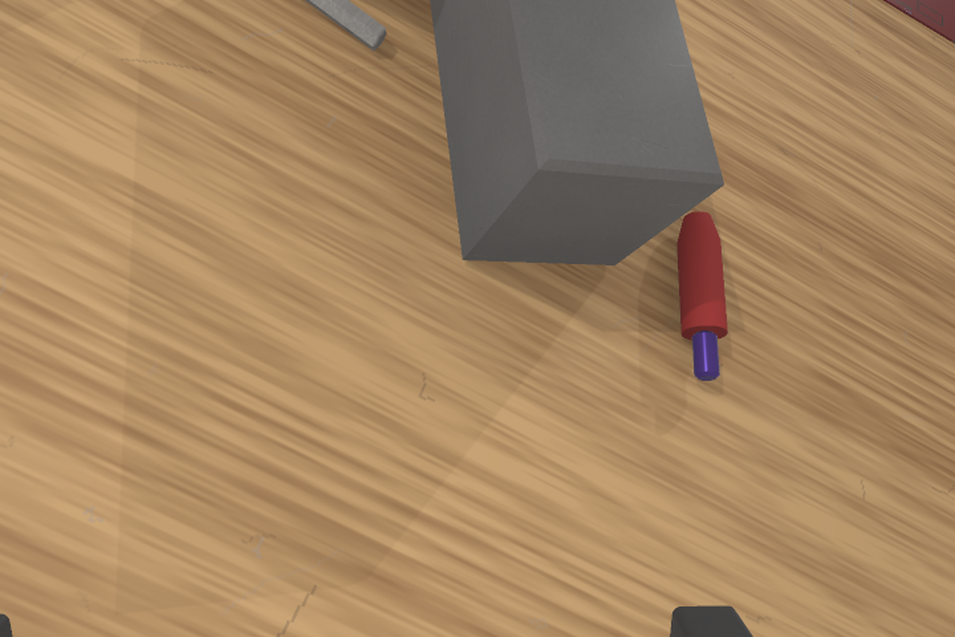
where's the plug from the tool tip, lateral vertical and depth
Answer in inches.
right 3.0, then up 1.1, then forward 3.1
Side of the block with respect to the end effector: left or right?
right
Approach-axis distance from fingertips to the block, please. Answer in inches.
1.9
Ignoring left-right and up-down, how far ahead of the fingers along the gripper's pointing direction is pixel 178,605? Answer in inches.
0.9
